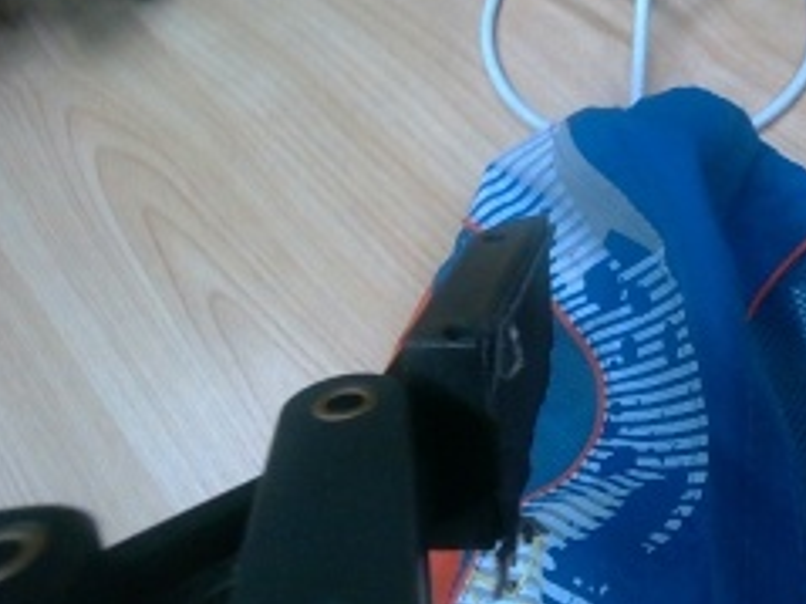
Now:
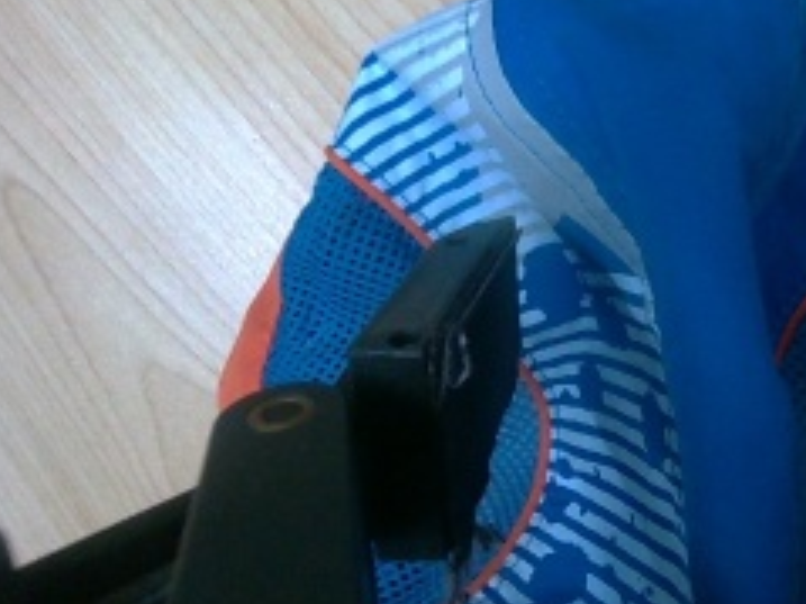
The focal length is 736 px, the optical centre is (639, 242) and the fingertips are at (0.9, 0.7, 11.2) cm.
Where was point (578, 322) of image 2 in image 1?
[619, 310]
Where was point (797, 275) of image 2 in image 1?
[757, 270]
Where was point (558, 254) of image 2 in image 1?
[606, 266]
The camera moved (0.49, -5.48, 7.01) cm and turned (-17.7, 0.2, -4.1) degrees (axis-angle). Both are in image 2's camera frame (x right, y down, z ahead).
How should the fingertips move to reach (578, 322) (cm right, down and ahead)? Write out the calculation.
In image 1: (619, 310)
Lens distortion: small
Without the rotation = (619, 310) rotated by (17.7, -0.2, 4.1) degrees = (619, 78)
Shift in y = 78 − 322 = -244 px
Pixels from centre = 78 − 242 = -164 px
Depth = (focal length × move down − pixels from centre × move ahead) / shift = (736 × (-5.48) − (-164) × 7.01) / (-244) = (-4033.28 − (-1149.64)) / (-244) = -2883.64 / (-244) = 11.8 cm
Right of the camera = (x − centre x) × depth / focal length = (578 − 639) × 11.8 / 736 = -1.0 cm
Down from the camera = (y − centre y) × depth / focal length = (322 − 242) × 11.8 / 736 = 1.3 cm
From the fingertips = (right, down, depth) − fingertips = (-1.0, 1.3, 11.8) − (0.9, 0.7, 11.2) = (-1.9, 0.6, 0.6) cm
Between the fingers? yes
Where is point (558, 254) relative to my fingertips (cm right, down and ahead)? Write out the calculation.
In image 1: (606, 266)
Lens distortion: small
Without the rotation = (606, 266) rotated by (17.7, -0.2, 4.1) degrees = (609, 31)
Shift in y = 31 − 254 = -223 px
Pixels from centre = 31 − 242 = -211 px
Depth = (focal length × move down − pixels from centre × move ahead) / shift = (736 × (-5.48) − (-211) × 7.01) / (-223) = (-4033.28 − (-1479.11)) / (-223) = -2554.17 / (-223) = 11.5 cm
Right of the camera = (x − centre x) × depth / focal length = (558 − 639) × 11.5 / 736 = -1.3 cm
Down from the camera = (y − centre y) × depth / focal length = (254 − 242) × 11.5 / 736 = 0.2 cm
From the fingertips = (right, down, depth) − fingertips = (-1.3, 0.2, 11.5) − (0.9, 0.7, 11.2) = (-2.2, -0.5, 0.3) cm
Between the fingers? maybe
